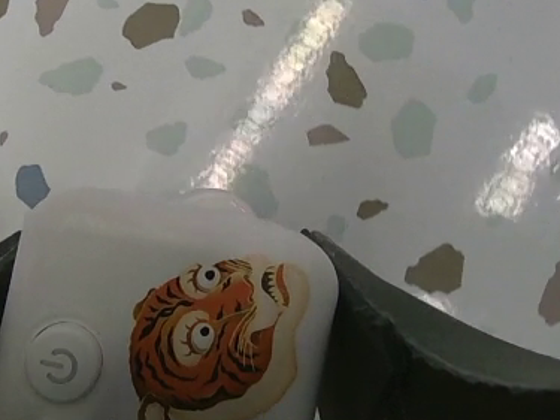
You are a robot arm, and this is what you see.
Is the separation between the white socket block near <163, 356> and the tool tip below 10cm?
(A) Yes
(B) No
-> A
